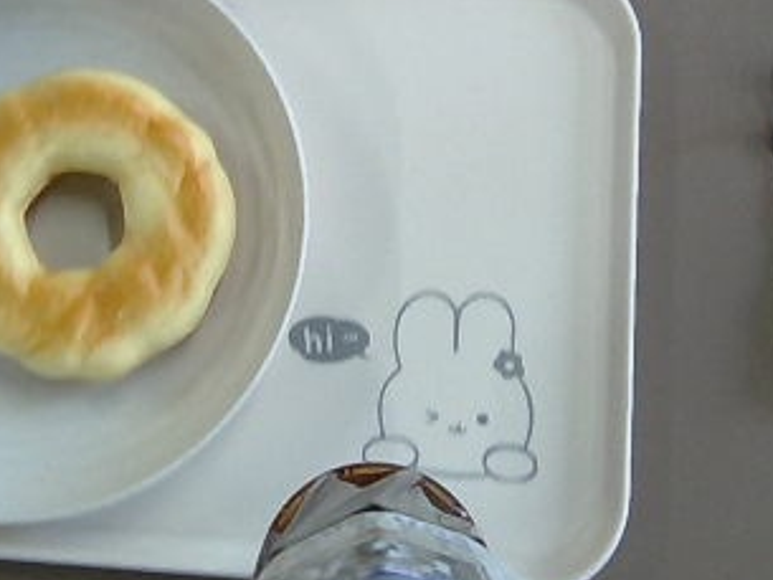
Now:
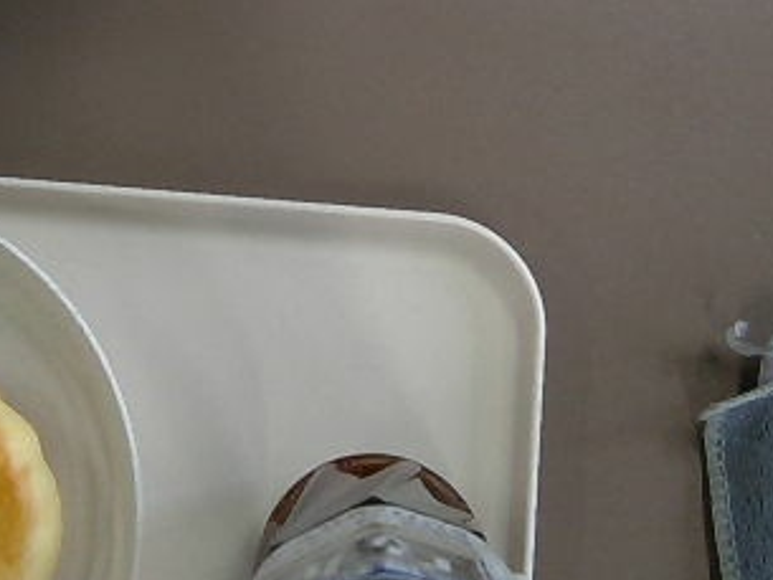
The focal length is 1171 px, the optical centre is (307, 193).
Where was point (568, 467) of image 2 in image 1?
[663, 167]
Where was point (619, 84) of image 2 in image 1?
out of view
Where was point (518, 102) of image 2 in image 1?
out of view
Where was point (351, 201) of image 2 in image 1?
out of view
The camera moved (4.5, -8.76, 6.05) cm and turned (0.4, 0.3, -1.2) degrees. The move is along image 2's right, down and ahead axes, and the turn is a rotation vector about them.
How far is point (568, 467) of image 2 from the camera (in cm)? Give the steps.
Match in image 1: (663, 167)
Lens distortion: small
With the camera's turn undone = (663, 167) rotated by (-0.4, -0.3, 1.2) degrees = (657, 183)
Disparity in y = 183 - 467 = -284 px
Pixels from centre = 183 - 193 = -10 px
Depth = (focal length * move down - pixels from centre * move ahead) / disparity = (1171 * (-8.76) - (-10) * 6.05) / (-284) = (-10257.96 - (-60.5)) / (-284) = -10197.46 / (-284) = 35.9 cm
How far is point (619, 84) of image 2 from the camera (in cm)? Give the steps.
Match in image 1: out of view, so can't triangulate
Estimated depth ≈ 37.7 cm
